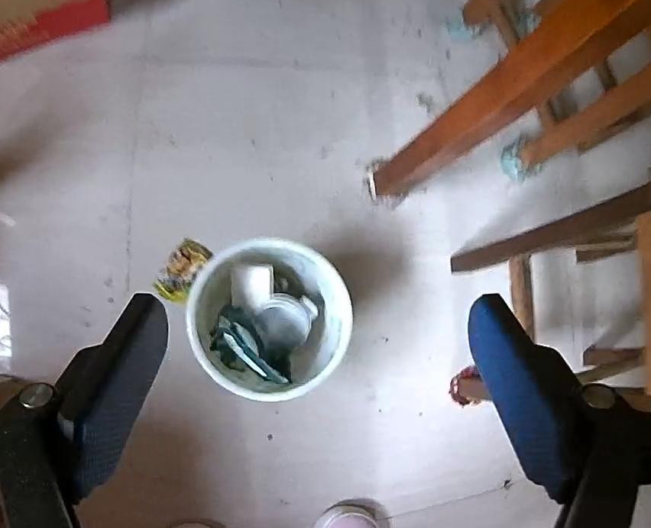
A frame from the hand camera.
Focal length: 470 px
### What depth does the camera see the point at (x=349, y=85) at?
The camera is 762 mm from the point at (x=349, y=85).

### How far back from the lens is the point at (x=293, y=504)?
655 mm.

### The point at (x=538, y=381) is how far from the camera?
Somewhere near 84 mm.

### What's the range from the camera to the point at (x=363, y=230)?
Estimated at 736 mm.

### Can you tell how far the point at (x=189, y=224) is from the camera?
Roughly 670 mm from the viewpoint.

